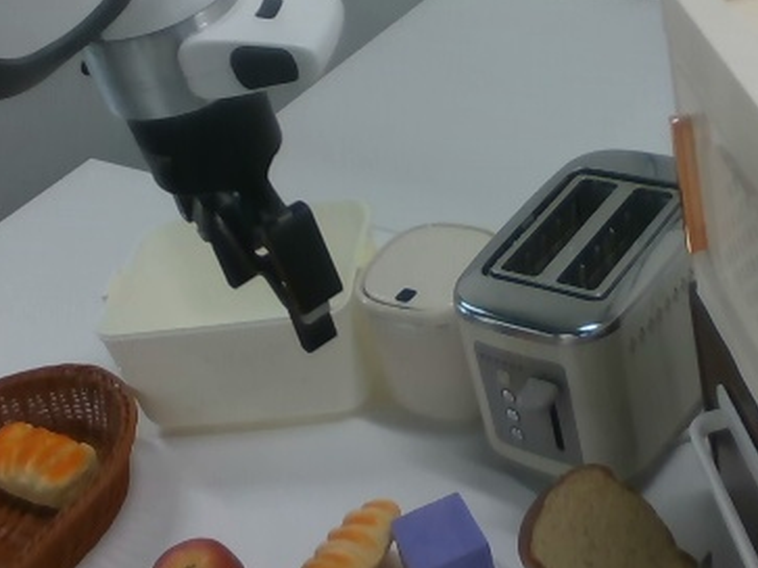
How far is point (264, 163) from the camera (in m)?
0.671
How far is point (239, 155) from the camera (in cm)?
65.8
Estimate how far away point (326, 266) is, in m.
0.675
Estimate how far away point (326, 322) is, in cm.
71.1
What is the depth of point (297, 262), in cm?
66.4
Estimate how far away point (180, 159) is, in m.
0.653
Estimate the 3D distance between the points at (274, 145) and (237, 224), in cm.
5.0
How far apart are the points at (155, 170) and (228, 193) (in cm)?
4.1
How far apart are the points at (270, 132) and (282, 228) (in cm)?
5.5
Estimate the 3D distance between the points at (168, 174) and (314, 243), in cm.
8.5
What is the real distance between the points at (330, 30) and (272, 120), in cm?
7.4
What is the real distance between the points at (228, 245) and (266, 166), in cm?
11.8
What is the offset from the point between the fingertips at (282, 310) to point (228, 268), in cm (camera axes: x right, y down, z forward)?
-3.5, -2.4, 1.9
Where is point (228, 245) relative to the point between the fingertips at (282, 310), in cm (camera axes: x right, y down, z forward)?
-3.5, -3.9, 1.3
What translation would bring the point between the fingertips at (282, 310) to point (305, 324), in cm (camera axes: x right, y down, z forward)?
1.8, 0.4, -5.4
